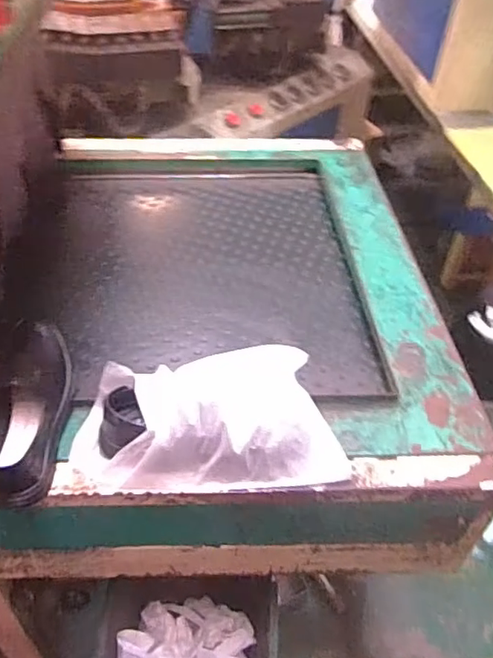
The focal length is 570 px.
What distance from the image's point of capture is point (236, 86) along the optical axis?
6.541 feet

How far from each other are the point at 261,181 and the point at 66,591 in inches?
42.05

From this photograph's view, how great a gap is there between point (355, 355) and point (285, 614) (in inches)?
36.64

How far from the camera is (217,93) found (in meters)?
1.967

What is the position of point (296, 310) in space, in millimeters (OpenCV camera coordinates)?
(87, -32, 1034)

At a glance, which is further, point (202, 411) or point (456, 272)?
point (456, 272)

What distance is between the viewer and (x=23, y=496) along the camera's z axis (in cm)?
69.0

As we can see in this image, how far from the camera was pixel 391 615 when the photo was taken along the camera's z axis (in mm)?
1513

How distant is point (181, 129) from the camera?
1896 millimetres

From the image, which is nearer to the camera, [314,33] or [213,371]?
[213,371]

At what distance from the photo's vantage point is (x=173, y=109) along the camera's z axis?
6.109 ft

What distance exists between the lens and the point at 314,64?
2191 millimetres

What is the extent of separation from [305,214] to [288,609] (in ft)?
3.434

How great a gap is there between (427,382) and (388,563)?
0.943ft

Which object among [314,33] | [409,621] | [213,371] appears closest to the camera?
[213,371]

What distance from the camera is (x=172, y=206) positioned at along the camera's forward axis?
1.279m

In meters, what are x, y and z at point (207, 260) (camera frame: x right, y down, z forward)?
(-0.076, -0.131, 1.116)

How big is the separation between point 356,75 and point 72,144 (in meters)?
1.435

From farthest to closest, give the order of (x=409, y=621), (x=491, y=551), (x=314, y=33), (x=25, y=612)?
(x=314, y=33)
(x=491, y=551)
(x=409, y=621)
(x=25, y=612)

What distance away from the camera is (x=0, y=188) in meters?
0.995

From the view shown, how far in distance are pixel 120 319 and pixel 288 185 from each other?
0.555 m

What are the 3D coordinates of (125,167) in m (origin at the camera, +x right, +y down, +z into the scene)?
(-0.299, -0.394, 1.418)

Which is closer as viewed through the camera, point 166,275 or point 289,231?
point 166,275
